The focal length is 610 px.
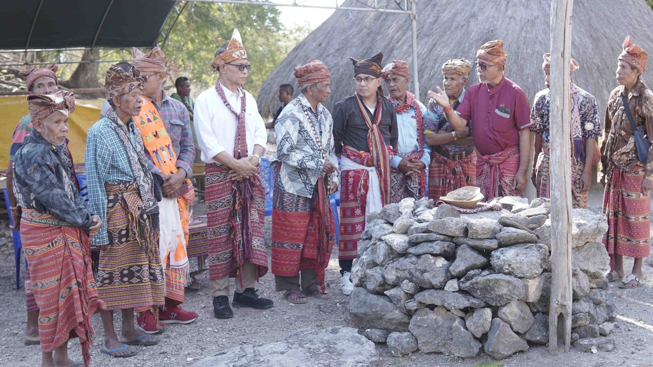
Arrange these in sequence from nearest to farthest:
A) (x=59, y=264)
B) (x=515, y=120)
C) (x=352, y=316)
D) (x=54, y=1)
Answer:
(x=59, y=264), (x=352, y=316), (x=515, y=120), (x=54, y=1)

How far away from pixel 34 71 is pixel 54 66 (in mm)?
140

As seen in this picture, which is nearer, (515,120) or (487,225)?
(487,225)

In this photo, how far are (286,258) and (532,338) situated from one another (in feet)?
6.38

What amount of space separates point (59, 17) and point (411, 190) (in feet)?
22.5

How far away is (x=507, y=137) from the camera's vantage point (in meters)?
4.94

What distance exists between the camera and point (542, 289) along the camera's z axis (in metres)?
3.74

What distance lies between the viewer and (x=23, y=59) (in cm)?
1185

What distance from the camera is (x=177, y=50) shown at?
17.8 meters

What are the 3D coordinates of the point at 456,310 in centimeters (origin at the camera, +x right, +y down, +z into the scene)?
(80, 78, 373)

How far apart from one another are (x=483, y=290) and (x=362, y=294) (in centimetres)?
83

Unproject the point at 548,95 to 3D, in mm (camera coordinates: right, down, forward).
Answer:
(1818, -720, 4952)

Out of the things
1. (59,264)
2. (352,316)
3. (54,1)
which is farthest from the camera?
(54,1)

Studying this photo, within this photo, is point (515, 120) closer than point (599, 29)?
Yes

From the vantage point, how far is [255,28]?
66.7 feet

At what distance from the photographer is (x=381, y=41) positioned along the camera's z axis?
393 inches

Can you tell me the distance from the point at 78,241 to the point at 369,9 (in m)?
4.90

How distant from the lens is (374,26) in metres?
10.5

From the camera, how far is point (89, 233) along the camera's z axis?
11.6 ft

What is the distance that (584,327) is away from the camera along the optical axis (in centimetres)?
375

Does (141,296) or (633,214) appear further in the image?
(633,214)

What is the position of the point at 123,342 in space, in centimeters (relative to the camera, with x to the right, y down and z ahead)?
(-135, 106, 403)

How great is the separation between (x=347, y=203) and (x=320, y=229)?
34 cm
